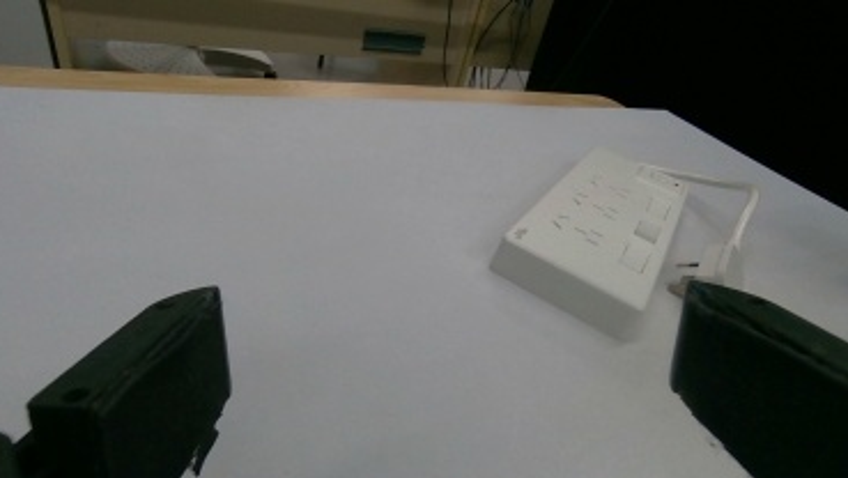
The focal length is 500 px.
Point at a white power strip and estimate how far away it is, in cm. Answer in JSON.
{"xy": [582, 251], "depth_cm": 29.1}
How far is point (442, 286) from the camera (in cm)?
27.7
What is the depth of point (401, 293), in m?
0.265
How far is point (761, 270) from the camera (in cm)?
37.4
